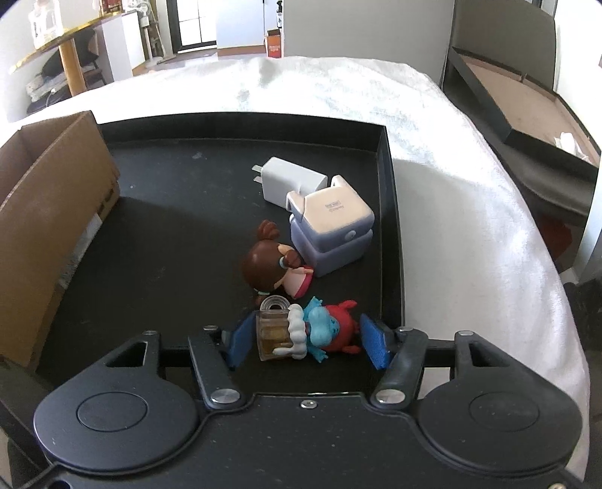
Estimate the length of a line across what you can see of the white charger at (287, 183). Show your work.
Physical span ≈ 3.6 cm
Opposite edges: (279, 206), (295, 163)
Span in pixels = √((295 − 279)² + (206 − 163)²) = 46 px
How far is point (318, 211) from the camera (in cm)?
16.8
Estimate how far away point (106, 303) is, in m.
0.166
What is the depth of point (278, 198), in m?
0.216
